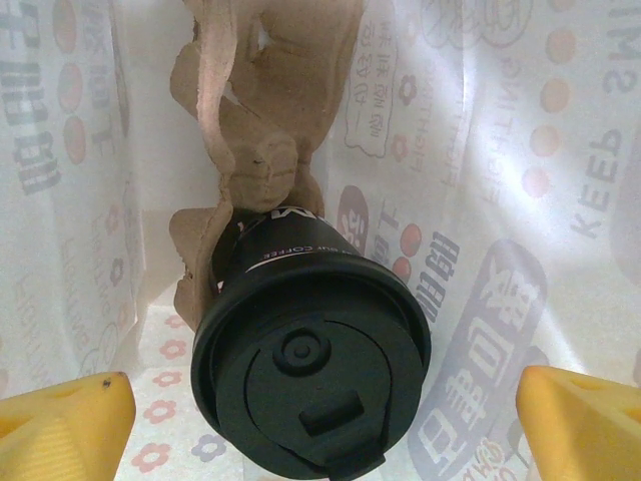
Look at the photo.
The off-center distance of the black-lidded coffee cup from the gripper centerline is 0.4 centimetres left.
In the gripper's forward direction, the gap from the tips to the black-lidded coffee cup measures 2.6 centimetres.
